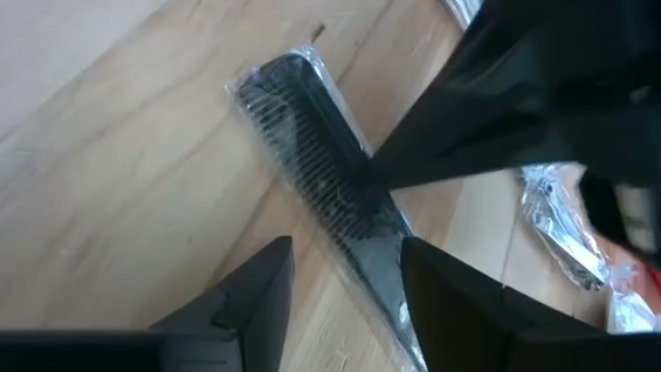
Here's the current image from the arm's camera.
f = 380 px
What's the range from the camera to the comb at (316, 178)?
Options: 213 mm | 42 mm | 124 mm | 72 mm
124 mm
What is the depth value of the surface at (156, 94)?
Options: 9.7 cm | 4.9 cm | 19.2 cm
9.7 cm
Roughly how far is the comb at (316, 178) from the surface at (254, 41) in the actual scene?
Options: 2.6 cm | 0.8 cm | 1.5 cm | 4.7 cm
4.7 cm
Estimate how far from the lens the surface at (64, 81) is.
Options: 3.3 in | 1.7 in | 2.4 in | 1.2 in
3.3 in
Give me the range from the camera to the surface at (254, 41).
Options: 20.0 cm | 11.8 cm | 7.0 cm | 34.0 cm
11.8 cm
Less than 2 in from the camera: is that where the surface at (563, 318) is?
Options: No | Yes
No
